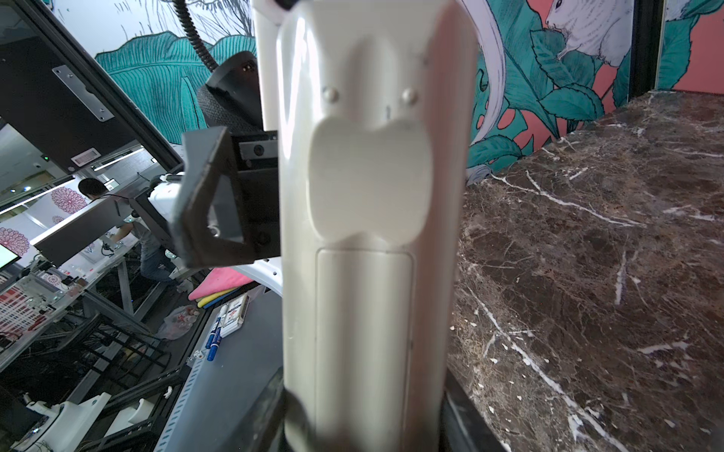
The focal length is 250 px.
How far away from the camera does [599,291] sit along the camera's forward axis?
327mm

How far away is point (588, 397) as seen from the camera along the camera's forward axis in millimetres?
264

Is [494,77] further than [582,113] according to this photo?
No

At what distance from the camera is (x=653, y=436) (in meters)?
0.227

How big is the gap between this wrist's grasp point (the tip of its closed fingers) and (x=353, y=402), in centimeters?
3.1

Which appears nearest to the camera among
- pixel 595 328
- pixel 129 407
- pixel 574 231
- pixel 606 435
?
pixel 606 435

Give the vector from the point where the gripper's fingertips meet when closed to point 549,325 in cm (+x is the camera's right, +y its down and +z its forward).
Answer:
(24.8, 6.0, 23.4)

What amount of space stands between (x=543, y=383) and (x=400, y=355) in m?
0.331

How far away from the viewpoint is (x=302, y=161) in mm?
60

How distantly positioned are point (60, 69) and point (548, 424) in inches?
39.15

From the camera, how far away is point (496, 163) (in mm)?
667

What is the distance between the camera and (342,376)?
65 millimetres

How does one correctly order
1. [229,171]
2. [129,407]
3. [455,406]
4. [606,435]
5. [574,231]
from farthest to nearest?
[129,407], [574,231], [606,435], [229,171], [455,406]

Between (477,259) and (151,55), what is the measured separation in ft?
2.386

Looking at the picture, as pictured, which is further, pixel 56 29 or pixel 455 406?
pixel 56 29

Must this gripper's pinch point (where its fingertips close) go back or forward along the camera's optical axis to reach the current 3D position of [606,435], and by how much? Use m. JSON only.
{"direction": "forward", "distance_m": 0.146}

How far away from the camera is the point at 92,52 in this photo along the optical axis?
1.606 feet

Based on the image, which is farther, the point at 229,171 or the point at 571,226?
the point at 571,226

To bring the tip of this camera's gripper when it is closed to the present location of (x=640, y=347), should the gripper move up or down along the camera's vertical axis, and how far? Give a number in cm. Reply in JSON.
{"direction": "down", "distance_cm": 6.3}

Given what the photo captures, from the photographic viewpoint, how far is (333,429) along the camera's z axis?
67 millimetres

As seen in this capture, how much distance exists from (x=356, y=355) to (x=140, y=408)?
82.9cm

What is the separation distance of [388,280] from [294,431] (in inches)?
1.83

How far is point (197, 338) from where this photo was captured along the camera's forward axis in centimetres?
73.6

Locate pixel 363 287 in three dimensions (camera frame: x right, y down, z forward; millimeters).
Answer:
(1, 12, 61)

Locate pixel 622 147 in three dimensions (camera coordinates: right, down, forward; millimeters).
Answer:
(490, -151, 472)

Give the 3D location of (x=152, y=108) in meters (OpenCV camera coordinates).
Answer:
(-0.445, -0.255, 0.548)

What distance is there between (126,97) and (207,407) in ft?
2.062
